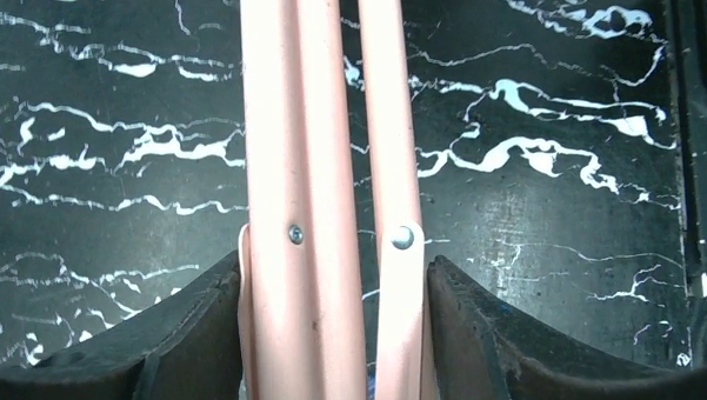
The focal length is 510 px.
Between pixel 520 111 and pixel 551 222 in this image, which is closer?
pixel 551 222

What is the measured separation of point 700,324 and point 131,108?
1.154 feet

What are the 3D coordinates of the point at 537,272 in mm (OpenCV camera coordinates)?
(101, 40, 281)

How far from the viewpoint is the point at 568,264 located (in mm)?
282

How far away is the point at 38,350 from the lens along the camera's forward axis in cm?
27.1

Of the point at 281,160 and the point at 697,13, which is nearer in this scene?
the point at 281,160

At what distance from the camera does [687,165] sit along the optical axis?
0.300 m

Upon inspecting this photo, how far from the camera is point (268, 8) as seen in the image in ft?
0.446

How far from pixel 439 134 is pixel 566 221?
89 millimetres

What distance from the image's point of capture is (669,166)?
0.300 meters

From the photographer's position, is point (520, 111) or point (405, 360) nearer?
point (405, 360)

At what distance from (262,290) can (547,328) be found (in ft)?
0.212

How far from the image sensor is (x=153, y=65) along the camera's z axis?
329mm

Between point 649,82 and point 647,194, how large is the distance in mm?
76

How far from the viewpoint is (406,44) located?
1.087 feet

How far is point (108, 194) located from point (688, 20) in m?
0.386

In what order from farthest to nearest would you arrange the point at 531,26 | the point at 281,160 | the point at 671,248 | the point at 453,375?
the point at 531,26 > the point at 671,248 > the point at 281,160 > the point at 453,375

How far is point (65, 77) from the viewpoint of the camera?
327mm

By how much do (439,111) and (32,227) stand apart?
252 mm

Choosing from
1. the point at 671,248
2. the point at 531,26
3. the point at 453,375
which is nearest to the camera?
the point at 453,375

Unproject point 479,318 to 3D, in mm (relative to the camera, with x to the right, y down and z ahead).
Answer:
(23, 22, 93)

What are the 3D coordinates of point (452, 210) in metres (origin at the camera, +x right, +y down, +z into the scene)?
(0.057, 0.006, 0.293)

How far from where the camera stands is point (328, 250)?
0.129 m
